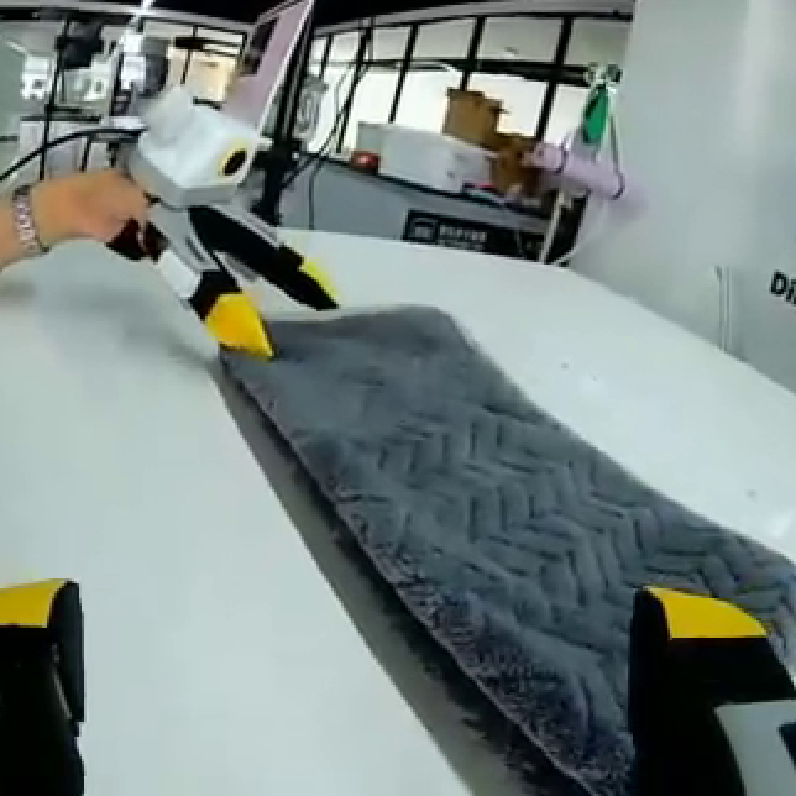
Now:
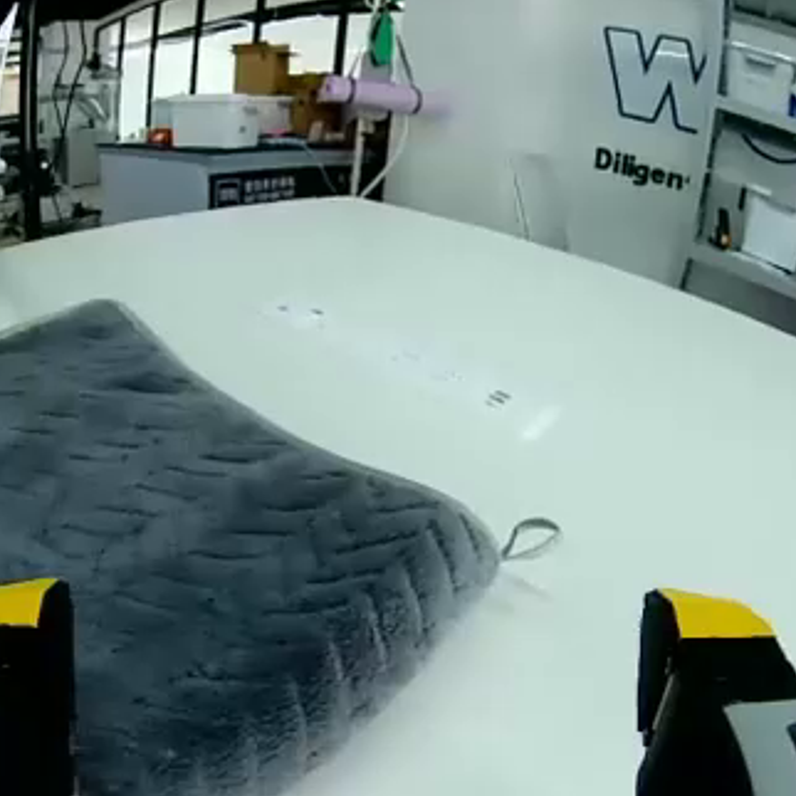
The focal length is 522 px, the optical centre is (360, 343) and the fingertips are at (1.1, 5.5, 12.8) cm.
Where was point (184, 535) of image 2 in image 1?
[605, 563]
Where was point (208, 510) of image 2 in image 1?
[616, 543]
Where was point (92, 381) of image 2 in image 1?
[452, 393]
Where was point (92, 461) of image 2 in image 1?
[490, 475]
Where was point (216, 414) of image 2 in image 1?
[591, 456]
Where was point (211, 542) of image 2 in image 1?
[628, 574]
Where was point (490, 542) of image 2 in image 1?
out of view
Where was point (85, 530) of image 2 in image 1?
[516, 545]
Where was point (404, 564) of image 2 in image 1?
[786, 608]
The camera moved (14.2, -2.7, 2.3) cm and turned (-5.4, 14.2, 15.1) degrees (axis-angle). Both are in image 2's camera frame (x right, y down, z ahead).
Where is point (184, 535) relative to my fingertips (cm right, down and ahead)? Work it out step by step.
Same point in image 1: (605, 563)
Lens distortion: too large to triangulate
Depth ≈ 19.0 cm
Right of the camera ≈ -7.0 cm
Down from the camera ≈ 7.7 cm
Offset = (right, down, depth) − fingertips = (-7.0, 7.7, 19.0) − (1.1, 5.5, 12.8) = (-8.1, 2.2, 6.2) cm
Is that point where the fingertips would close? no
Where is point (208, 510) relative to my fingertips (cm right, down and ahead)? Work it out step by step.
Same point in image 1: (616, 543)
Lens distortion: too large to triangulate
Depth ≈ 20.5 cm
Right of the camera ≈ -6.4 cm
Down from the camera ≈ 7.0 cm
Offset = (right, down, depth) − fingertips = (-6.4, 7.0, 20.5) − (1.1, 5.5, 12.8) = (-7.5, 1.5, 7.7) cm
Is that point where the fingertips would close? no
